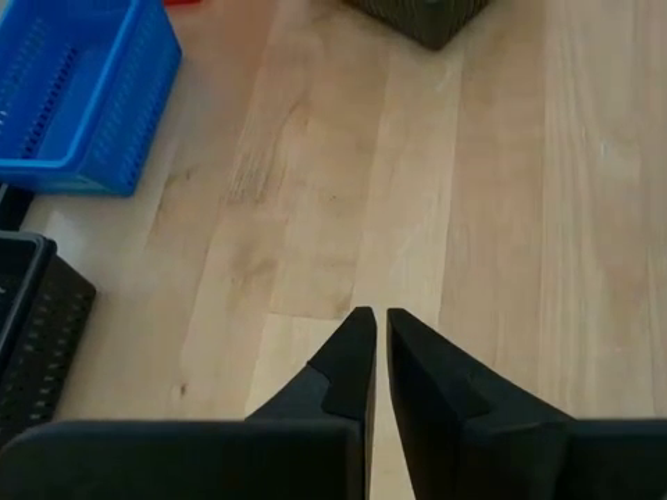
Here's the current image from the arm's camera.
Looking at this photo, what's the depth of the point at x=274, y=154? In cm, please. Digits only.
29.2
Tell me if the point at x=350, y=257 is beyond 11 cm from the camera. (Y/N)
Y
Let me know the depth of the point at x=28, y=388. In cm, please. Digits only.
23.8
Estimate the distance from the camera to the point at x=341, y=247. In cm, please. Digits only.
25.6
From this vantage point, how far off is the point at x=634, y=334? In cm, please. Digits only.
20.2
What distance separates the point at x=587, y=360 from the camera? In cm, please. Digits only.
20.3
